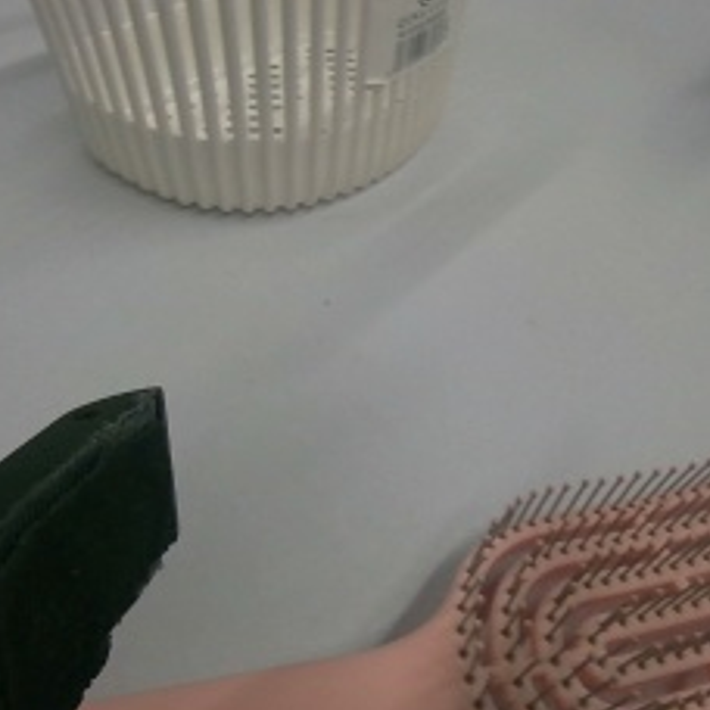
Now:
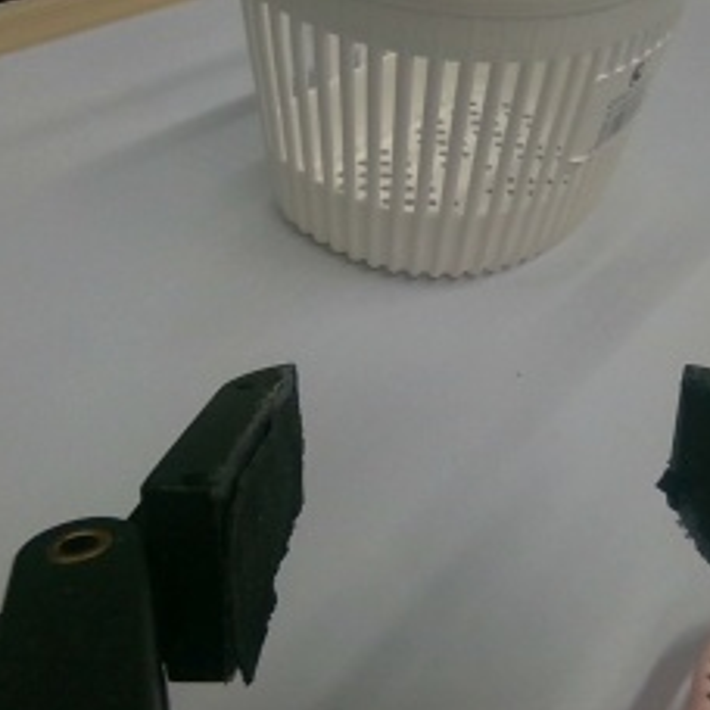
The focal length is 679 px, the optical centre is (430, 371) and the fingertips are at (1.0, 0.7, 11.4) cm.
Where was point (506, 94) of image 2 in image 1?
[303, 24]
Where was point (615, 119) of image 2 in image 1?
[412, 41]
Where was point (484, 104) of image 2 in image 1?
[282, 35]
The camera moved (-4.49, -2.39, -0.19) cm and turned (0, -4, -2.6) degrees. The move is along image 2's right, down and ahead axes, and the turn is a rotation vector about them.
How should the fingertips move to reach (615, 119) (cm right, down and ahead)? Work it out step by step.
Same point in image 1: (412, 41)
Lens distortion: small
With the camera's turn undone = (412, 41) rotated by (0, 4, 2.6) degrees = (474, 41)
Parallax in x = 474 - 615 = -141 px
Pixels from centre = 474 - 430 = 44 px
Depth = (focal length × move right - pixels from centre × move ahead) / parallax = (679 × (-4.49) - 44 × (-0.19)) / (-141) = (-3048.71 - (-8.36)) / (-141) = -3040.35 / (-141) = 21.6 cm
Right of the camera = (x - centre x) × depth / focal length = (615 - 430) × 21.6 / 679 = 5.9 cm
Down from the camera = (y - centre y) × depth / focal length = (119 - 371) × 21.6 / 679 = -8.0 cm
From the fingertips = (right, down, depth) - fingertips = (5.9, -8.0, 21.6) - (1.0, 0.7, 11.4) = (4.9, -8.7, 10.2) cm
Between the fingers? no
